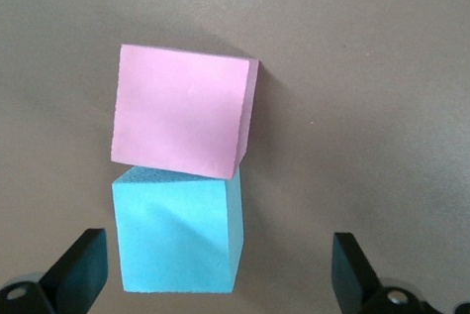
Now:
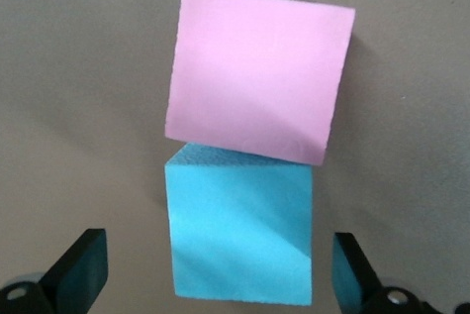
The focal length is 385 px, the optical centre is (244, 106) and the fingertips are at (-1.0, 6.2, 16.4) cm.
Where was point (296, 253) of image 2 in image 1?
[218, 250]
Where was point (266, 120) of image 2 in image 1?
[188, 146]
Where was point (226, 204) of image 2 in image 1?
[161, 212]
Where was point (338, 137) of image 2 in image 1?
[262, 155]
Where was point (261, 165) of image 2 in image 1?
[187, 181]
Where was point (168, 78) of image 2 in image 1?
[113, 114]
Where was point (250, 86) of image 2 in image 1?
[175, 120]
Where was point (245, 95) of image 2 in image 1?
[171, 127]
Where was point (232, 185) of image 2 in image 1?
[164, 197]
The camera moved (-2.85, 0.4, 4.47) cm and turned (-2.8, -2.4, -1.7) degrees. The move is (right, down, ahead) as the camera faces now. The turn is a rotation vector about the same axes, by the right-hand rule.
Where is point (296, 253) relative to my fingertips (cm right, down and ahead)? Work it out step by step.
In image 1: (218, 250)
Lens distortion: small
Without the rotation = (218, 250) rotated by (2.8, 2.4, 1.7) degrees = (231, 228)
Disparity in x = 231 - 296 = -65 px
Pixels from centre = 231 - 244 = -13 px
Depth = (focal length × move right - pixels from centre × move ahead) / disparity = (385 × (-2.85) - (-13) × 4.47) / (-65) = (-1097.25 - (-58.11)) / (-65) = -1039.14 / (-65) = 16.0 cm
Right of the camera = (x - centre x) × depth / focal length = (296 - 244) × 16.0 / 385 = 2.2 cm
Down from the camera = (y - centre y) × depth / focal length = (253 - 106) × 16.0 / 385 = 6.1 cm
Offset = (right, down, depth) - fingertips = (2.2, 6.1, 16.0) - (-1.0, 6.2, 16.4) = (3.2, -0.1, -0.4) cm
Between the fingers? maybe
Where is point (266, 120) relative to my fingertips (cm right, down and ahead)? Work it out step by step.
In image 1: (188, 146)
Lens distortion: small
Without the rotation = (188, 146) rotated by (2.8, 2.4, 1.7) degrees = (204, 125)
Disparity in x = 204 - 266 = -62 px
Pixels from centre = 204 - 244 = -40 px
Depth = (focal length × move right - pixels from centre × move ahead) / disparity = (385 × (-2.85) - (-40) × 4.47) / (-62) = (-1097.25 - (-178.8)) / (-62) = -918.45 / (-62) = 14.8 cm
Right of the camera = (x - centre x) × depth / focal length = (266 - 244) × 14.8 / 385 = 0.8 cm
Down from the camera = (y - centre y) × depth / focal length = (120 - 106) × 14.8 / 385 = 0.5 cm
Offset = (right, down, depth) - fingertips = (0.8, 0.5, 14.8) - (-1.0, 6.2, 16.4) = (1.8, -5.7, -1.6) cm
Between the fingers? no
